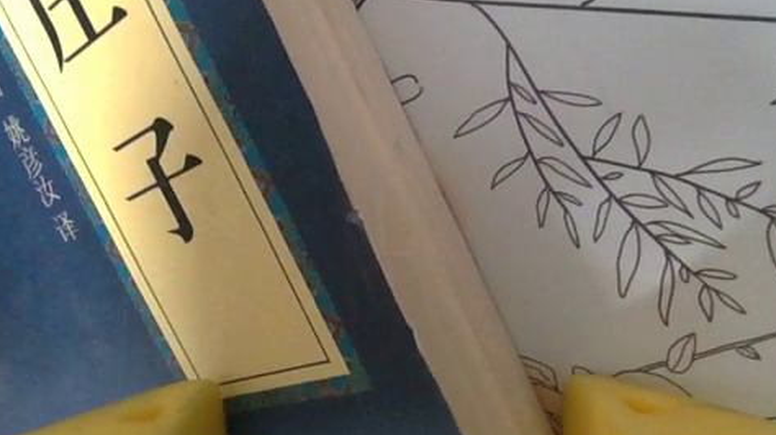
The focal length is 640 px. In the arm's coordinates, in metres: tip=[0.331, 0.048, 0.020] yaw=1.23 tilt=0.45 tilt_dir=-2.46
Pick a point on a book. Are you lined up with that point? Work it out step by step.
Book: at (141, 165)
Going straight down, the gripper lands at: (392, 407)
Gap right in the picture ≈ -0.037 m
Gap up in the picture ≈ 0.035 m
Picture right, in the arm's axes = (cos(yaw), sin(yaw)) = (cos(1.23), sin(1.23)) = (0.334, 0.942)
Picture up, in the arm's axes = (-sin(yaw), cos(yaw)) = (-0.942, 0.334)
Move = gap right * picture right + gap up * picture up = -0.037 * (0.334, 0.942) + 0.035 * (-0.942, 0.334) = (-0.045, -0.023) m
New position = tip + move = (0.331, 0.048) + (-0.045, -0.023) = (0.286, 0.025) m
Length of the move = sqrt((-0.045)^2 + (-0.023)^2) = 0.051 m
Lined up (within 0.02 m)? 0.051 >= 0.02, so no
